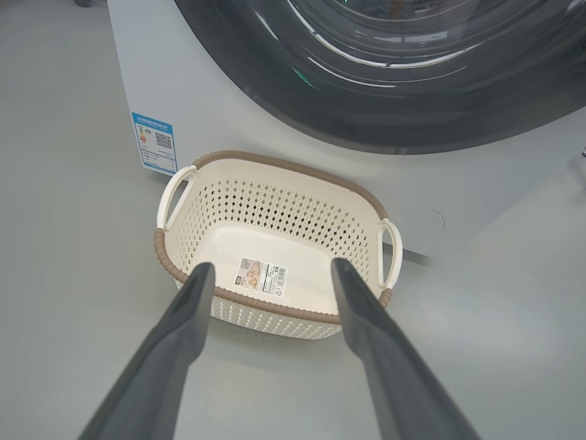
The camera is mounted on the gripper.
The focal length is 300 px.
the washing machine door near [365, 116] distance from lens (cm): 33
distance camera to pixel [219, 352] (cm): 39
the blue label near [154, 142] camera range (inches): 18
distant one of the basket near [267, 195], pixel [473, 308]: pixel [473, 308]
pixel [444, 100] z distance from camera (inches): 12
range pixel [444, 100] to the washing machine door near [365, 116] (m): 0.08
